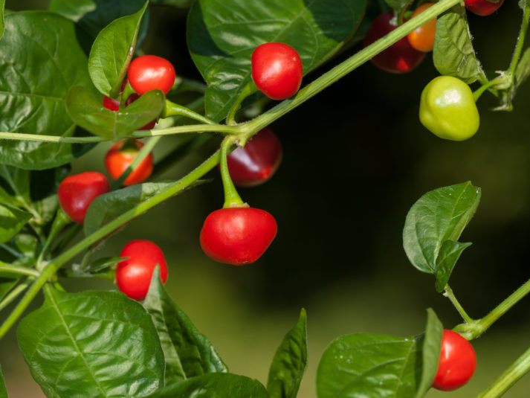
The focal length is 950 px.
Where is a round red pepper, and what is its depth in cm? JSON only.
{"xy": [237, 234], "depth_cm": 24.1}
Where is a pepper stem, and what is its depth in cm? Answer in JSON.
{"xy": [226, 178], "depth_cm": 24.7}
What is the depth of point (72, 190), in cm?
28.4
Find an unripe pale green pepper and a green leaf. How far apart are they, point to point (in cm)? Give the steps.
Unripe pale green pepper: at (449, 108), depth ≈ 24.0 cm
Green leaf: at (180, 338), depth ≈ 25.5 cm
Difference across the image ≈ 9.2 cm
Depth difference = 25.5 - 24.0 = 1.5 cm
Distance = √(difference across the image² + depth difference²) = √(9.2² + 1.5²) = 9.3 cm
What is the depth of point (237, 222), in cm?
24.1
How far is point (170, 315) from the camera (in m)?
0.26
